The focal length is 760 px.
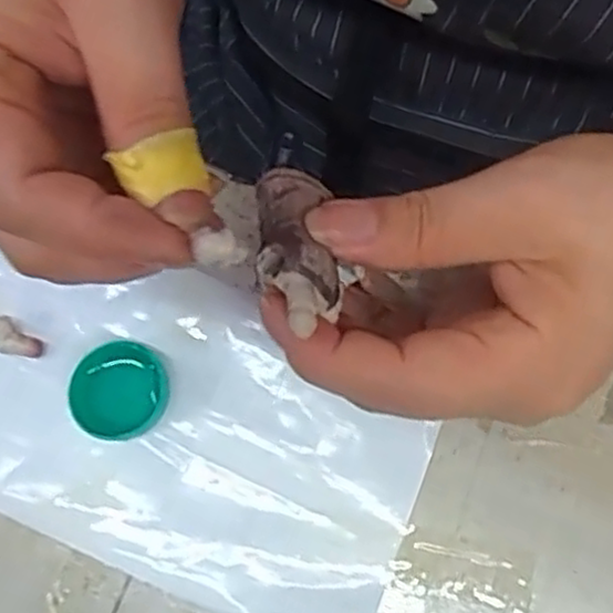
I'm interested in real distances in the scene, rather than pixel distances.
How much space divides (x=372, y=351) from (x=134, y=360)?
0.384 feet

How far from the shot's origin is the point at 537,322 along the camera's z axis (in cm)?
18.9

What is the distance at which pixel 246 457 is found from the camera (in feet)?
0.911

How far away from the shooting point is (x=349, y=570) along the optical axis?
0.270m

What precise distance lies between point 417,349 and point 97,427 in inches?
5.14

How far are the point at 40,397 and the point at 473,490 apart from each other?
0.507 feet

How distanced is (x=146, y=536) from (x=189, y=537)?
1.4 centimetres

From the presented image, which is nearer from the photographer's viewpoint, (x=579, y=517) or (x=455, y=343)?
(x=455, y=343)

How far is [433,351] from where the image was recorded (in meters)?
0.187

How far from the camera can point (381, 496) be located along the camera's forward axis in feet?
0.900

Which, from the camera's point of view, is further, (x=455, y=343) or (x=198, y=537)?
(x=198, y=537)

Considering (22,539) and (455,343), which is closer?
(455,343)

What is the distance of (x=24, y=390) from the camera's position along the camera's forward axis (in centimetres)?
28.2

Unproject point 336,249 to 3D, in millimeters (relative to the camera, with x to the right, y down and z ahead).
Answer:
(8, -16, 199)

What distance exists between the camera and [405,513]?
273 mm

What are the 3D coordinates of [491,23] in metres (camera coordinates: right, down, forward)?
(0.071, -0.108, 0.276)

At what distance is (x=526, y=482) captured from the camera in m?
0.275

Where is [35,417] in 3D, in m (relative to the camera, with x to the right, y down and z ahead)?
(-0.094, 0.037, 0.280)

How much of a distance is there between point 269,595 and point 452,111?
9.33 inches

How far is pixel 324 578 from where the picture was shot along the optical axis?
0.885 ft

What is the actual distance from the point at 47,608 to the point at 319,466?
97 mm
